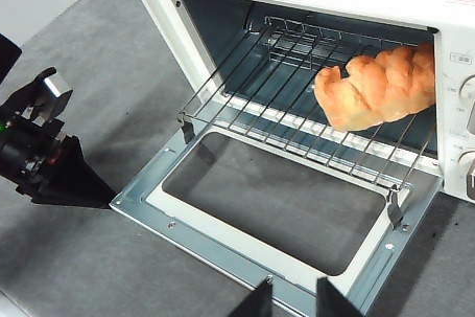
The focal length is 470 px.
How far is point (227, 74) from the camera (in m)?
0.531
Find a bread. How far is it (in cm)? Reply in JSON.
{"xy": [378, 88], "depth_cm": 38.3}
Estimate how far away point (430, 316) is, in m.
0.379
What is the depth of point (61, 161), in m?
0.467
